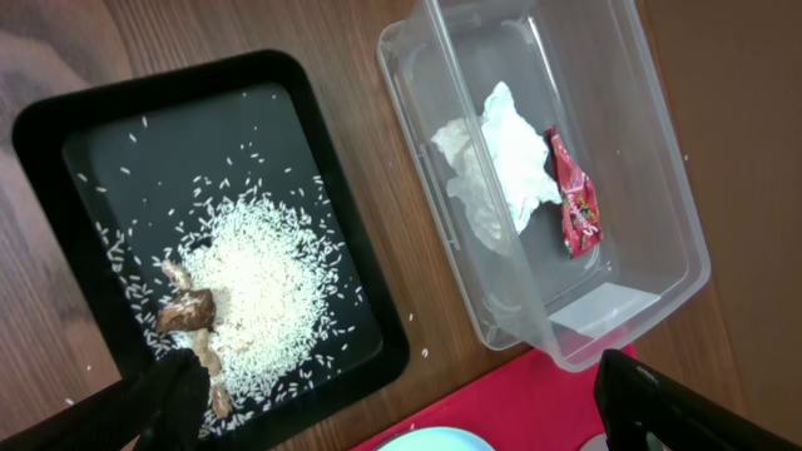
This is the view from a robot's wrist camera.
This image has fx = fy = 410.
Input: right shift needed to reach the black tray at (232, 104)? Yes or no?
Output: No.
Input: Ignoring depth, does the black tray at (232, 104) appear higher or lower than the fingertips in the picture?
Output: Higher.
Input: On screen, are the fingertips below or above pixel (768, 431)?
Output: Above.
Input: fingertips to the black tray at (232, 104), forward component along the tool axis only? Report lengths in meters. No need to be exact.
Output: 0.26 meters.
